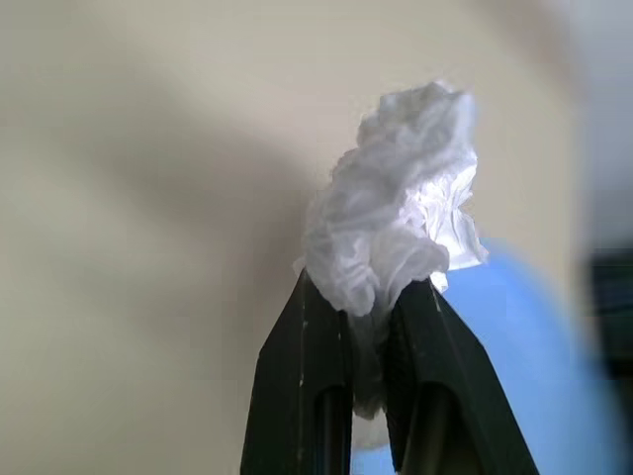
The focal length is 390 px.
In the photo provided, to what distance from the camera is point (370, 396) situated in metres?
0.071

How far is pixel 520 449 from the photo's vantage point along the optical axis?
0.056 m

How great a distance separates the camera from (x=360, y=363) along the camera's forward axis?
70 millimetres

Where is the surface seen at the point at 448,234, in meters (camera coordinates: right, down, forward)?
(0.033, -0.001, 0.095)

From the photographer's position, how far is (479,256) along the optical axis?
106 mm

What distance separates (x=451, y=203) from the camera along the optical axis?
0.091 meters

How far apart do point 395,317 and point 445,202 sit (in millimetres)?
34

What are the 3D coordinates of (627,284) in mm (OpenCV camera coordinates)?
(670, 101, 817)

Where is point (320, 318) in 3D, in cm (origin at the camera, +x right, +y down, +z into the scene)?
(0.2, 1.3, 6.5)

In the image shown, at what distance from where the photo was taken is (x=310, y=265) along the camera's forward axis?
2.84 inches

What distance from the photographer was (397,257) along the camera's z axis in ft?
0.229

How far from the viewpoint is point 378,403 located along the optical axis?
0.072 m

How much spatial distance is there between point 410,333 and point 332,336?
0.012m

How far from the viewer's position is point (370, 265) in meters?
0.071

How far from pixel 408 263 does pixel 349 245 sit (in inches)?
0.43
